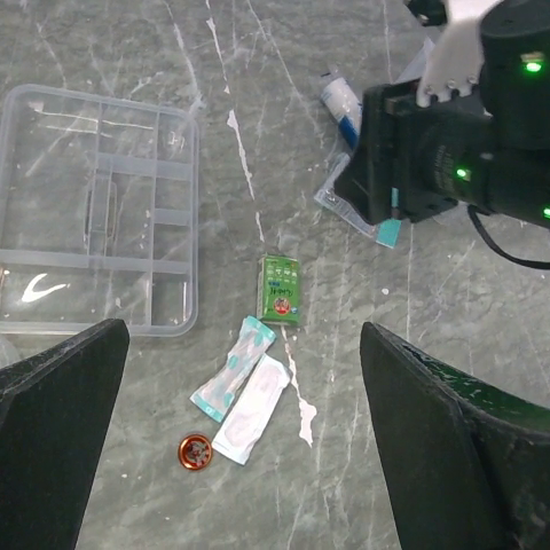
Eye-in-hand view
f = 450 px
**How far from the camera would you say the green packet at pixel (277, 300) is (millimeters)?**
The camera is 382 millimeters from the green packet at pixel (277, 300).

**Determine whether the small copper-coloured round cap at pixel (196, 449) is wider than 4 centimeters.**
no

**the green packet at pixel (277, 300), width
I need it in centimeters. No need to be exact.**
4 centimeters

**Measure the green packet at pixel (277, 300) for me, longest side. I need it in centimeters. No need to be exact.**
I'd say 6 centimeters.

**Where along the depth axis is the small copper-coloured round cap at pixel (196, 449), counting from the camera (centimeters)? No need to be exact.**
Depth: 34 centimeters.

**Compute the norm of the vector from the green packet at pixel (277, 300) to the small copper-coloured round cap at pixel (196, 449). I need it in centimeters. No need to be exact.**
That's roughly 13 centimeters.

